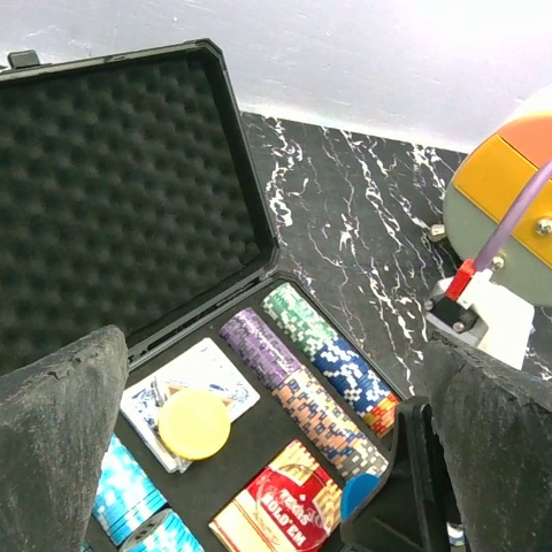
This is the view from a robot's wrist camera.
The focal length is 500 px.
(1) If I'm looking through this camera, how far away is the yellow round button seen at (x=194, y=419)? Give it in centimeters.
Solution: approximately 34.5 centimeters
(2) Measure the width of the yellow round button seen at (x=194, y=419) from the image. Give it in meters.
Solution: approximately 0.049 meters
